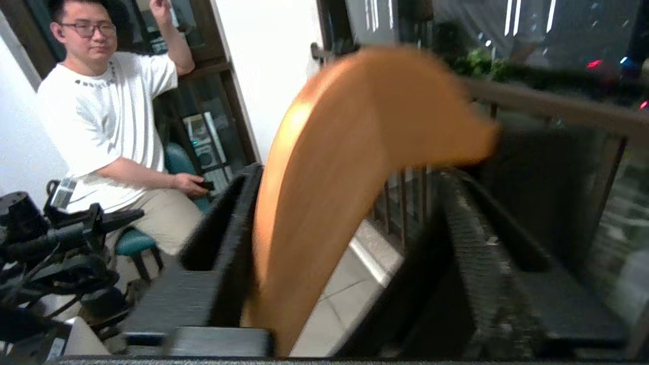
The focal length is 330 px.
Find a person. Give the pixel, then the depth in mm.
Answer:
(101, 116), 1135 mm

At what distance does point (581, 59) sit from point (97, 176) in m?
1.376

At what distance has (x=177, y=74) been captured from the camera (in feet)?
4.529

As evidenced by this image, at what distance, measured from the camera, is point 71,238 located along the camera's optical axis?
1.898 feet

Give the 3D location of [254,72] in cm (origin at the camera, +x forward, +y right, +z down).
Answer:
(159.2, -34.9, -52.6)

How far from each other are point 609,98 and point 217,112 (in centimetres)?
157.0

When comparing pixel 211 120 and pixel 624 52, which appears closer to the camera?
pixel 624 52

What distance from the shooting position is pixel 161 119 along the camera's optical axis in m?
1.536

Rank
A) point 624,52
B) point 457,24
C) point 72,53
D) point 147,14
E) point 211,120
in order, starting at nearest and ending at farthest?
point 624,52
point 457,24
point 72,53
point 147,14
point 211,120

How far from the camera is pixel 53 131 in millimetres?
1064

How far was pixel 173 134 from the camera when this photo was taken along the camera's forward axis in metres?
1.613

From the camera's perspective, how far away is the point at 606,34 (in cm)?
51.3

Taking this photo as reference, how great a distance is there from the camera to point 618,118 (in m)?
0.464

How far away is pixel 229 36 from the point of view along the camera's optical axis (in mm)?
1474

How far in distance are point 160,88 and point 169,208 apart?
497 millimetres

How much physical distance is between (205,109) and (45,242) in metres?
1.203

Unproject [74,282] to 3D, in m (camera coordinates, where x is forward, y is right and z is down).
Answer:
(0.614, -0.474, 0.191)

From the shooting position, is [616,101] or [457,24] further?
[457,24]
